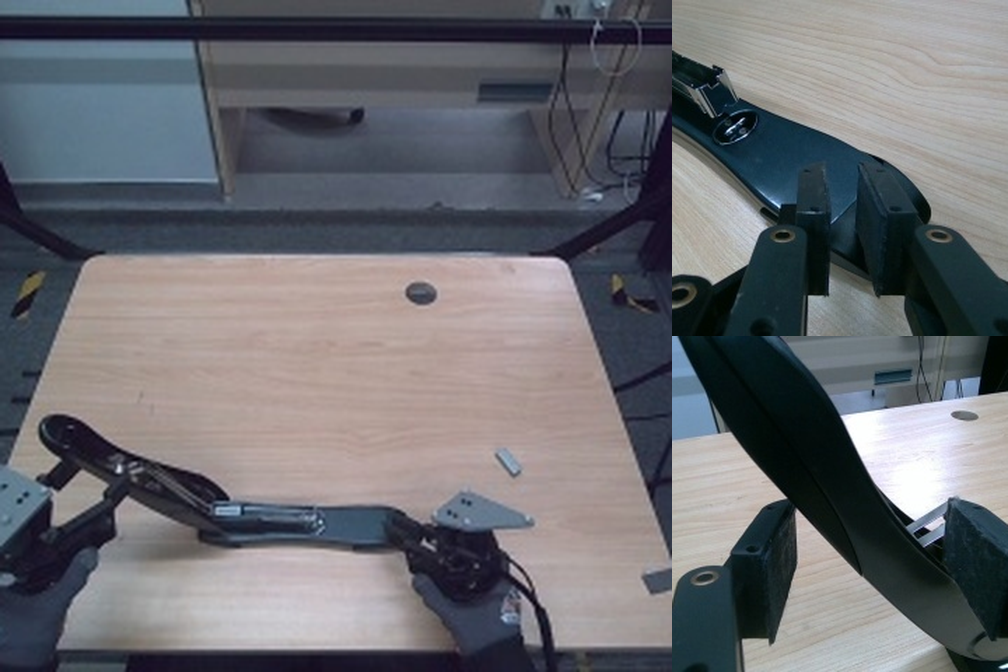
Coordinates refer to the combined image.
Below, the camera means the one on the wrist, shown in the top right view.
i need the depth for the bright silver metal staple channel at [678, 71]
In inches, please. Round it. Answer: Looks like 6 in.
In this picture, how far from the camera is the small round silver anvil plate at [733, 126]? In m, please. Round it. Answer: It's roughly 0.17 m from the lens.
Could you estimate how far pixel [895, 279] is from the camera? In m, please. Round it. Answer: I'd say 0.08 m.
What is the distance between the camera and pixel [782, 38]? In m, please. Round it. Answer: Looks like 0.26 m.
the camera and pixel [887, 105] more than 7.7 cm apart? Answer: yes
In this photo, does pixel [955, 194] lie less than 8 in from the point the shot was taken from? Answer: yes
